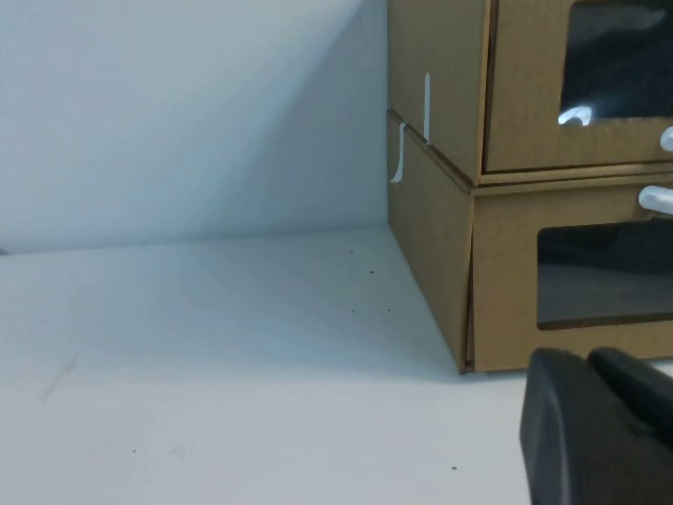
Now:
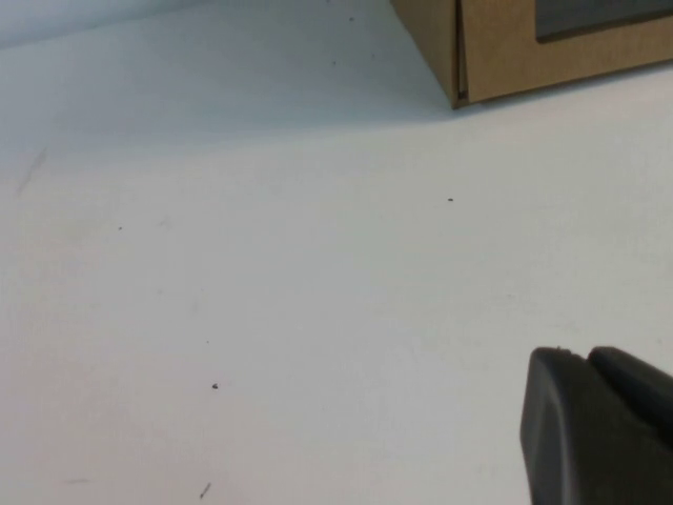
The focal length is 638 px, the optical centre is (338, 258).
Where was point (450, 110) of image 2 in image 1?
[457, 375]
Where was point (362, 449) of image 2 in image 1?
out of view
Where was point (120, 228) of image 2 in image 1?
[133, 450]
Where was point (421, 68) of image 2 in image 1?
[432, 329]
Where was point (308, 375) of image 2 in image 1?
out of view
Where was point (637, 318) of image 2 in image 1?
out of view
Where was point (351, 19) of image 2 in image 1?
[372, 273]
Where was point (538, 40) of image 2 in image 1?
[539, 326]
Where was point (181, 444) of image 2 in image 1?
out of view
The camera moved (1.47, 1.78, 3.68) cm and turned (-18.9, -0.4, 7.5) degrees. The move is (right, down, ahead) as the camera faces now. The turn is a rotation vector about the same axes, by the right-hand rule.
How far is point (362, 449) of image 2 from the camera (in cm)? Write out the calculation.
Same point in image 1: out of view, so can't triangulate
Estimated depth ≈ 25.9 cm
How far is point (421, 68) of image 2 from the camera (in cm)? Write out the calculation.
Same point in image 1: (432, 329)
Lens distortion: small
Without the rotation = (432, 329) rotated by (18.9, 0.4, -7.5) degrees = (433, 103)
Disparity in y = 103 - 68 = 35 px
Pixels from centre = 103 - 258 = -155 px
Depth = (focal length · move down - pixels from centre · move ahead) / disparity = (638 · 1.78 - (-155) · 3.68) / 35 = (1135.64 - (-570.4)) / 35 = 1706.04 / 35 = 48.7 cm
